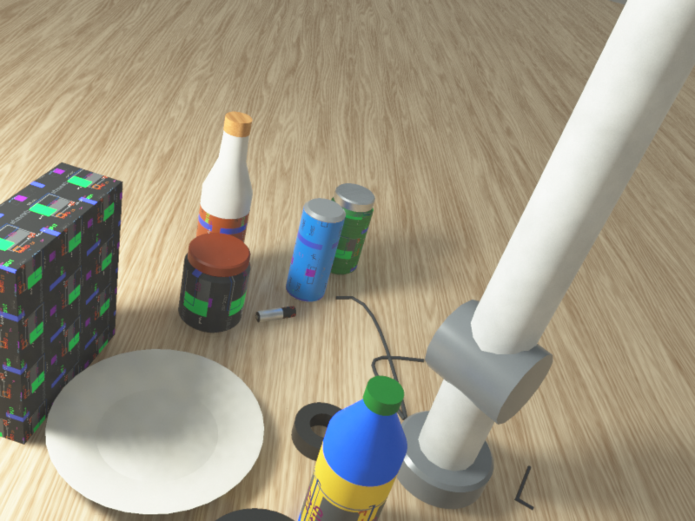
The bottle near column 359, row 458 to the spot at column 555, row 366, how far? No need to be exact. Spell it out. four hundred sixty-five millimetres
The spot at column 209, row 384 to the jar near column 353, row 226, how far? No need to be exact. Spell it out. three hundred two millimetres
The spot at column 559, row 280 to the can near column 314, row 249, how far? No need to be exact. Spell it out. three hundred sixty millimetres
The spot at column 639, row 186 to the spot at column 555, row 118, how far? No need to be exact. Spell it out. three hundred fifty-four millimetres
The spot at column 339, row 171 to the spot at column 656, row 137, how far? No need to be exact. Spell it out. one thousand ninety-two millimetres
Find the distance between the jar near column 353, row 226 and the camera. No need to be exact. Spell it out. eight hundred ninety-seven millimetres
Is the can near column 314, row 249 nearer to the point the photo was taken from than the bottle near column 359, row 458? no
